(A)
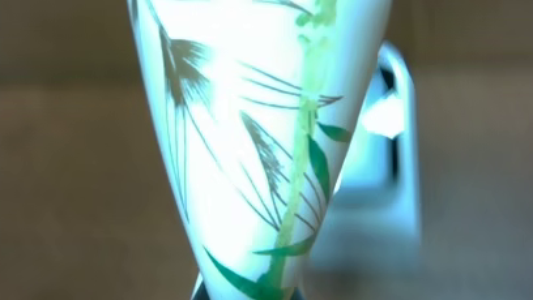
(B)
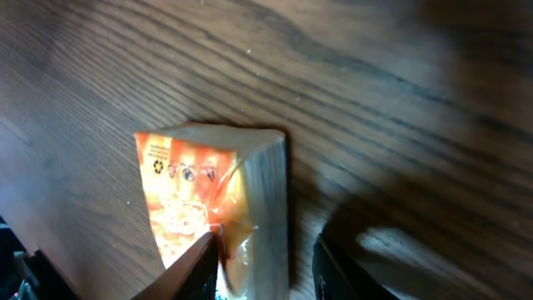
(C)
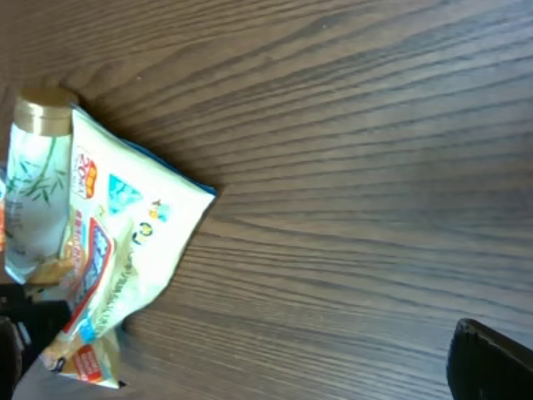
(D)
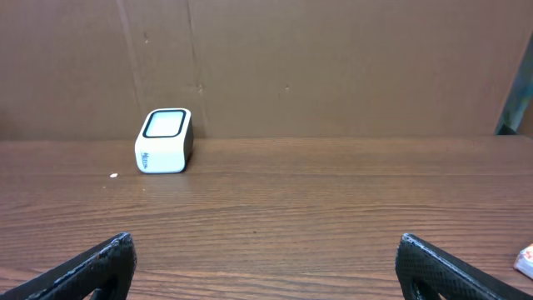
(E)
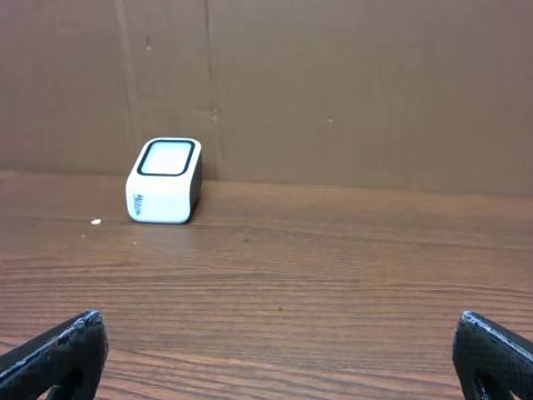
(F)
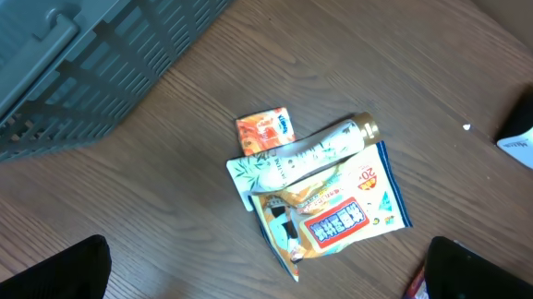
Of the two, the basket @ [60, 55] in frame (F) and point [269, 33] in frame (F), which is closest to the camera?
the basket @ [60, 55] in frame (F)
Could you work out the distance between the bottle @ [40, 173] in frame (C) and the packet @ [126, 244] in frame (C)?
104 mm
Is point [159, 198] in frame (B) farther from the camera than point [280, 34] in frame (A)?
yes
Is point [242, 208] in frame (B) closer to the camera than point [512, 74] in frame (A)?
yes
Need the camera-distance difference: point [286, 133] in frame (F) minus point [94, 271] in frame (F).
336 mm
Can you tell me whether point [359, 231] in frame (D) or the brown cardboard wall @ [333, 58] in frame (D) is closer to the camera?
point [359, 231] in frame (D)
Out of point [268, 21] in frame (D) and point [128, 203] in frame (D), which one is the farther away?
point [268, 21] in frame (D)
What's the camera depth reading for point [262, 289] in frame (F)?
441 mm
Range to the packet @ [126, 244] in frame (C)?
315 mm
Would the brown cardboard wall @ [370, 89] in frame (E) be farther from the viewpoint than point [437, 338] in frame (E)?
yes
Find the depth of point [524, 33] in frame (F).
476 mm
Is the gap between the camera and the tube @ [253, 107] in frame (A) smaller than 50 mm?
no
